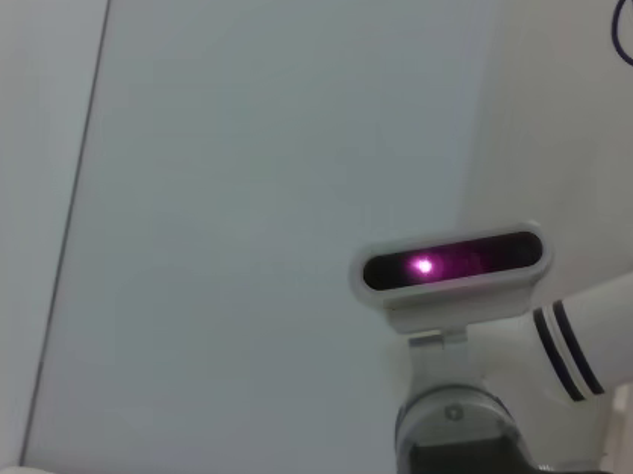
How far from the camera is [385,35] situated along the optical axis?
0.932 m

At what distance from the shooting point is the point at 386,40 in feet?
3.057

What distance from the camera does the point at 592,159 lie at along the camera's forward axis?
1.931m

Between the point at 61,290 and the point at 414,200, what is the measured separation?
367mm

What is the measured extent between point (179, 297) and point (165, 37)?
0.267 metres

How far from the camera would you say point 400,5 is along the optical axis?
0.934 meters

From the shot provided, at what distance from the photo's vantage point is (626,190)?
1.930 m

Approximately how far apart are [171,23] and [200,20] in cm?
3.0

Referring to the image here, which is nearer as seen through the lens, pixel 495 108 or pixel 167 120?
pixel 167 120

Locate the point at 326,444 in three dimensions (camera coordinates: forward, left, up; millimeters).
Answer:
(909, -9, -203)

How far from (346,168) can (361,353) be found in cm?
18.4

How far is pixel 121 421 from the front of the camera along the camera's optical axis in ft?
3.015

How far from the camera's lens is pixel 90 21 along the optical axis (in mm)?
902

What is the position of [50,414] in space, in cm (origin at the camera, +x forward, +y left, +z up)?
(92.1, 26.9, -18.0)

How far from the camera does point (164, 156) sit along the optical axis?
92.8 cm

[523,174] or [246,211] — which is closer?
[246,211]

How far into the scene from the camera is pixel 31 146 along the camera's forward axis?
2.717 ft

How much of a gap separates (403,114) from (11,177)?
0.384 m

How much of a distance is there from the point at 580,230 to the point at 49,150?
1319mm

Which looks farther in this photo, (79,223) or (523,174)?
(523,174)

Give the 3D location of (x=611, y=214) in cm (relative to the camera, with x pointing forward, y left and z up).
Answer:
(192.6, -58.9, 4.6)
